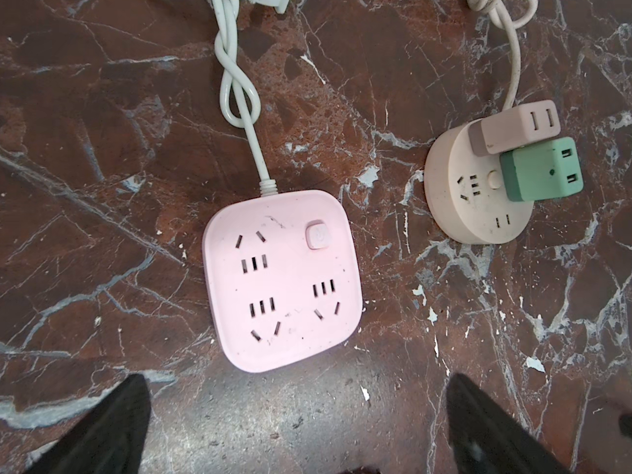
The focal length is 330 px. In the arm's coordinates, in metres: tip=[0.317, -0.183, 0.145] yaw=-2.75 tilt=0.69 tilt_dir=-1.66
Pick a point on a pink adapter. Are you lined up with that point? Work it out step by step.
Pink adapter: pixel (280, 260)
Spot straight below the gripper: (231, 324)
Offset right in the image ≈ 0.031 m
Offset up in the image ≈ 0.035 m
Image right, in the arm's axes = (cos(yaw), sin(yaw)) = (cos(-2.75), sin(-2.75)) = (-0.924, -0.382)
Image up, in the arm's axes = (-sin(yaw), cos(yaw)) = (0.382, -0.924)
Move = offset right · image right + offset up · image up = 0.031 · (-0.924, -0.382) + 0.035 · (0.382, -0.924) = (-0.015, -0.044) m
Target = tip + move = (0.317, -0.183) + (-0.015, -0.044) = (0.302, -0.227) m
Length of the move = √((-0.015)² + (-0.044)²) = 0.046 m
Lined up (within 0.02 m)? 0.046 ≥ 0.02, so no
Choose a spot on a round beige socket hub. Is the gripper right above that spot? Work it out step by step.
Round beige socket hub: pixel (476, 215)
Spot straight below the gripper: (231, 324)
Offset right in the image ≈ 0.196 m
Offset up in the image ≈ 0.067 m
Image right, in the arm's axes = (cos(yaw), sin(yaw)) = (cos(-2.75), sin(-2.75)) = (-0.924, -0.382)
Image up, in the arm's axes = (-sin(yaw), cos(yaw)) = (0.382, -0.924)
Move = offset right · image right + offset up · image up = 0.196 · (-0.924, -0.382) + 0.067 · (0.382, -0.924) = (-0.156, -0.137) m
Target = tip + move = (0.317, -0.183) + (-0.156, -0.137) = (0.161, -0.320) m
Length of the move = √((-0.156)² + (-0.137)²) = 0.208 m
Lined up (within 0.02 m)? 0.208 ≥ 0.02, so no
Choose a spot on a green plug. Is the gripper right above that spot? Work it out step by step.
Green plug: pixel (541, 170)
Spot straight below the gripper: (231, 324)
Offset right in the image ≈ 0.227 m
Offset up in the image ≈ 0.097 m
Image right, in the arm's axes = (cos(yaw), sin(yaw)) = (cos(-2.75), sin(-2.75)) = (-0.924, -0.382)
Image up, in the arm's axes = (-sin(yaw), cos(yaw)) = (0.382, -0.924)
Move = offset right · image right + offset up · image up = 0.227 · (-0.924, -0.382) + 0.097 · (0.382, -0.924) = (-0.173, -0.176) m
Target = tip + move = (0.317, -0.183) + (-0.173, -0.176) = (0.144, -0.359) m
Length of the move = √((-0.173)² + (-0.176)²) = 0.247 m
Lined up (within 0.02 m)? 0.247 ≥ 0.02, so no
